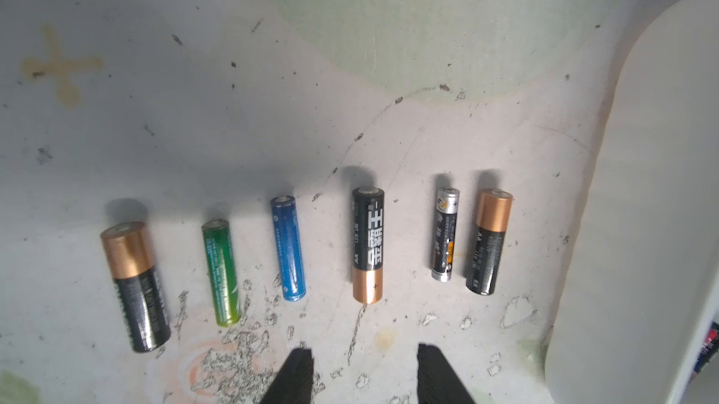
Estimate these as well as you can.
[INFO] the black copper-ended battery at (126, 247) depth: 115 millimetres
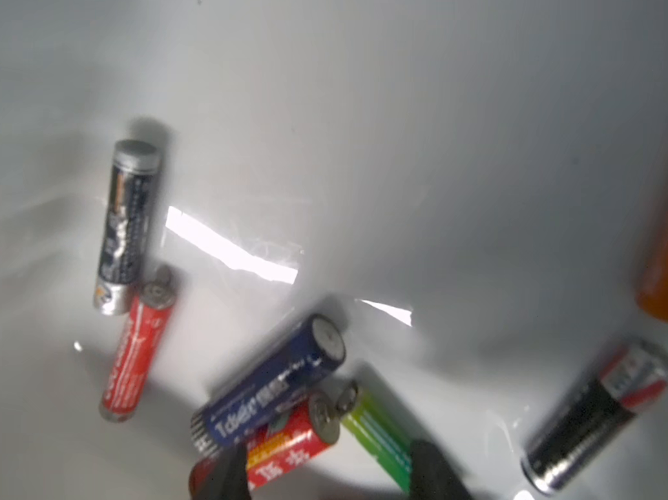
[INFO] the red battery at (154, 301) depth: 113 millimetres
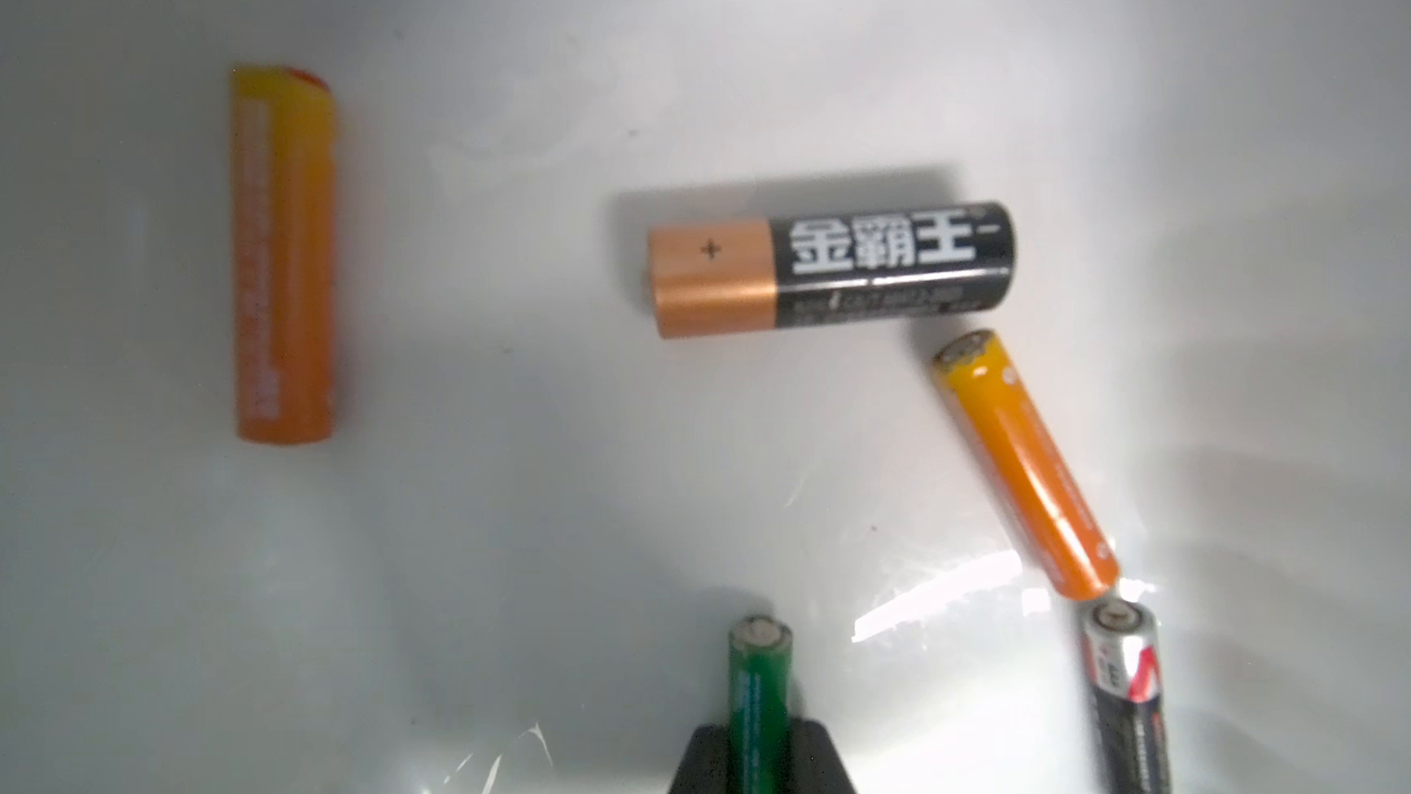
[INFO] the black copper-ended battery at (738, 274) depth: 68 millimetres
